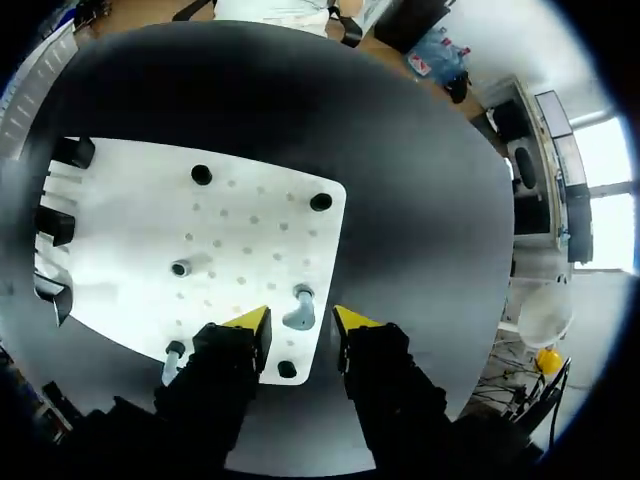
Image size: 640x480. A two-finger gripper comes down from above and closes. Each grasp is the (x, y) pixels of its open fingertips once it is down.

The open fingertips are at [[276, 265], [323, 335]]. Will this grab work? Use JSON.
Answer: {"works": true}

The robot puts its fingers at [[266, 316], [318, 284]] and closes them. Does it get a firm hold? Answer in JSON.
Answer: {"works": true}

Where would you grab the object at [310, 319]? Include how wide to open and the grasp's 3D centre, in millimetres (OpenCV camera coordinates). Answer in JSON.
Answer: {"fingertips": [[262, 323], [326, 284]], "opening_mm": 49, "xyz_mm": [-9, 45, 130]}

